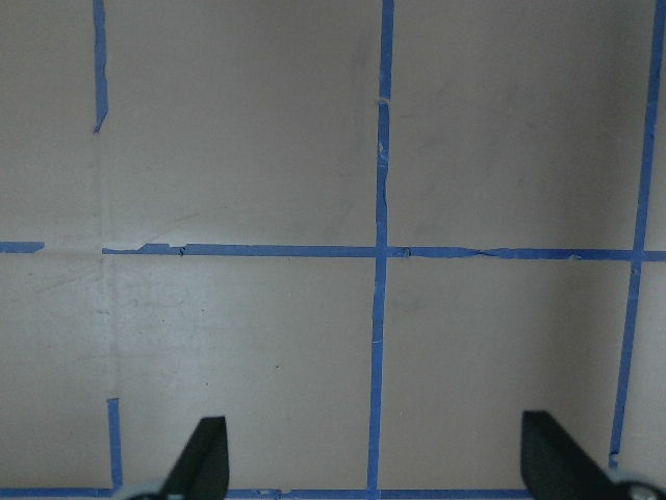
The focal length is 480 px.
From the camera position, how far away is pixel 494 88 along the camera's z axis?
1.381ft

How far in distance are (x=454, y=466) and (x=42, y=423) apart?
396mm

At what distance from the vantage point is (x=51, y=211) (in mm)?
427

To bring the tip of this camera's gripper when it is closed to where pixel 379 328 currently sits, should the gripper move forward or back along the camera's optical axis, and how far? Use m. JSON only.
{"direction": "forward", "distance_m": 0.289}

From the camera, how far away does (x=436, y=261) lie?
44.2 cm

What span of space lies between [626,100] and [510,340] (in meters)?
0.237

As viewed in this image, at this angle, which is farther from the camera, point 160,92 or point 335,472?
point 335,472

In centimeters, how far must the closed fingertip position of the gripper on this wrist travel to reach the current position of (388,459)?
34.3

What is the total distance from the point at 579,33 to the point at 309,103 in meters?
0.240

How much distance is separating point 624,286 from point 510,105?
20.0 centimetres

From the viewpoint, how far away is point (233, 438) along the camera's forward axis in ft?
1.514

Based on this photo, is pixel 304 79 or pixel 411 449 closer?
pixel 304 79

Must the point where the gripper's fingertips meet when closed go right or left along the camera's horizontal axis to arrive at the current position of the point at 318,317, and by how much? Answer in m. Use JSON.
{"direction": "left", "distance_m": 0.027}

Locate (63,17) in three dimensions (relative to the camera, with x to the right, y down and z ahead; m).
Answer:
(-0.228, -0.196, 0.404)

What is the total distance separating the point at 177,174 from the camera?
42.5 centimetres

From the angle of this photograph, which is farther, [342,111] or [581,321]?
[581,321]

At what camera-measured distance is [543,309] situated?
1.478 ft

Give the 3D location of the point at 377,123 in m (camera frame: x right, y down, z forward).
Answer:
(0.037, -0.110, 0.423)

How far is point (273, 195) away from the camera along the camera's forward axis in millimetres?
429

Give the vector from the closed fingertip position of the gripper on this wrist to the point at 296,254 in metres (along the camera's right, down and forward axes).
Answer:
(-0.047, -0.053, 0.278)

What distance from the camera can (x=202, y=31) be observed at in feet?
1.340

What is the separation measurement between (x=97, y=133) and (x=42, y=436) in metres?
0.290

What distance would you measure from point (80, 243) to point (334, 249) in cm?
22.7

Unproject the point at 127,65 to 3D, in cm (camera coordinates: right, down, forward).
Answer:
(-17.7, -15.7, 41.1)

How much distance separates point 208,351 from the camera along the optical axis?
44.9 cm
